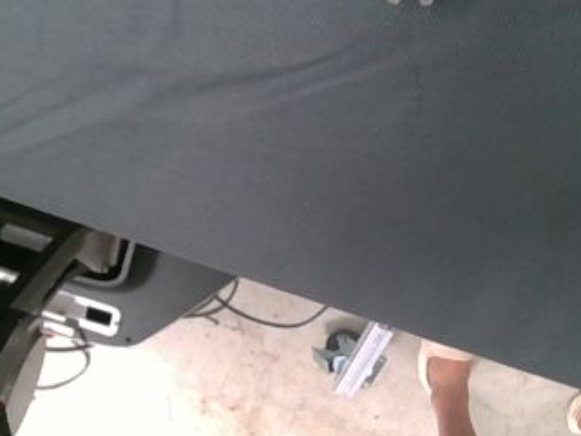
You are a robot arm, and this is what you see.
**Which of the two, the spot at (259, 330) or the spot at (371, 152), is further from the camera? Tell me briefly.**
I'd go with the spot at (259, 330).

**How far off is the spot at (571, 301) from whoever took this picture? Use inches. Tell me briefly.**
Close to 10.0 inches.

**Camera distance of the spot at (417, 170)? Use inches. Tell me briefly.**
It's roughly 9.2 inches from the lens.

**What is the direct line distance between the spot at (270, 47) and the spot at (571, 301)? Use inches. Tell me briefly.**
About 5.6 inches.

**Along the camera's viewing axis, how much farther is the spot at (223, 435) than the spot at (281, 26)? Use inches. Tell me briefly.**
About 61.5 inches.

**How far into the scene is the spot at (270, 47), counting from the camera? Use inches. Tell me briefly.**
Around 8.5 inches.

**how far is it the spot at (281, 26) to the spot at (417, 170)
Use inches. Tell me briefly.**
Looks like 2.5 inches.

